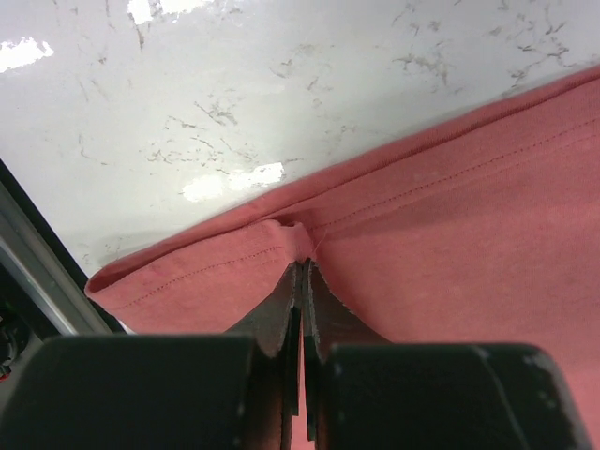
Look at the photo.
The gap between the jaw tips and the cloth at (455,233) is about 0.068 m.
